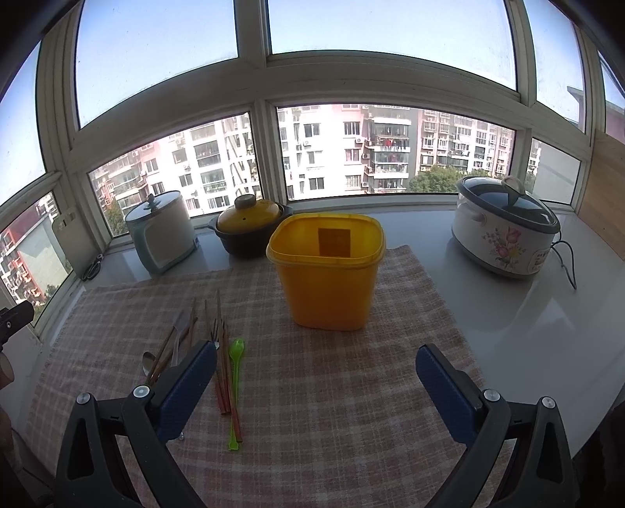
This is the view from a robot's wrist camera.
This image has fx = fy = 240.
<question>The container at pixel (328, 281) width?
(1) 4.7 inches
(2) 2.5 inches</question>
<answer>(1)</answer>
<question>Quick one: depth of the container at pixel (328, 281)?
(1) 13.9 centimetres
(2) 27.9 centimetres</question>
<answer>(2)</answer>
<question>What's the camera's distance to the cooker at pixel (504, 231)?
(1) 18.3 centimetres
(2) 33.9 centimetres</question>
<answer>(2)</answer>
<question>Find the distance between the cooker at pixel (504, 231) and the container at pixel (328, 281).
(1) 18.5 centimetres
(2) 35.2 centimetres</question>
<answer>(2)</answer>
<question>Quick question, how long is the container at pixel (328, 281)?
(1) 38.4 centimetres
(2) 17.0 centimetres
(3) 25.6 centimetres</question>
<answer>(2)</answer>
